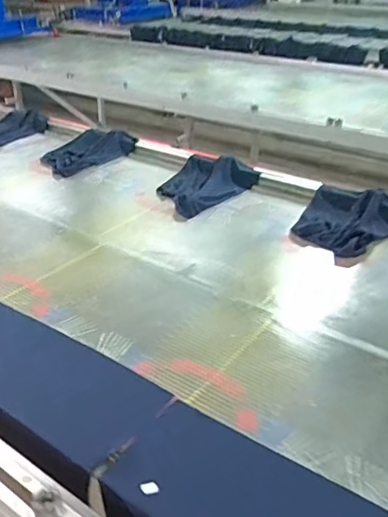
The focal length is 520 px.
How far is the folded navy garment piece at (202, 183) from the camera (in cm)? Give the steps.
Edges: (176, 213), (259, 172)
Physical size ≈ 28.7 cm
Size in pixels = sqrt((259 - 176)^2 + (213 - 172)^2) = 93 px
Depth = focal length * physical size / size in pixels = 520 * 28.7 / 93 = 160.5 cm
